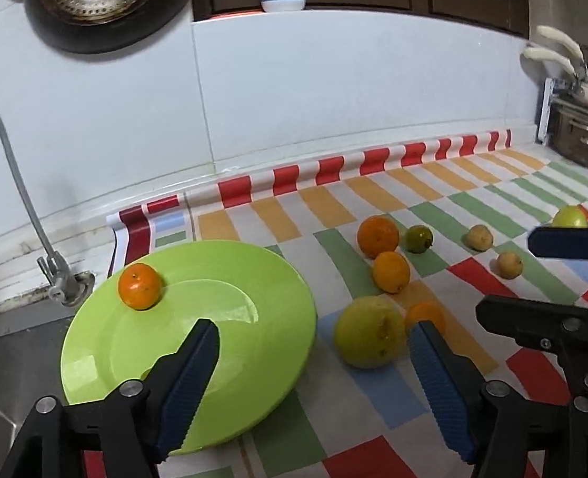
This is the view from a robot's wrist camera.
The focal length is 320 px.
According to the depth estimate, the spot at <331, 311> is 0.259 metres from the camera.
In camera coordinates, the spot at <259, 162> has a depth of 0.435 metres.
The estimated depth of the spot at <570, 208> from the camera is 0.270 metres.
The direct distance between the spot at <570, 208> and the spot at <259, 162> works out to 0.405 metres.
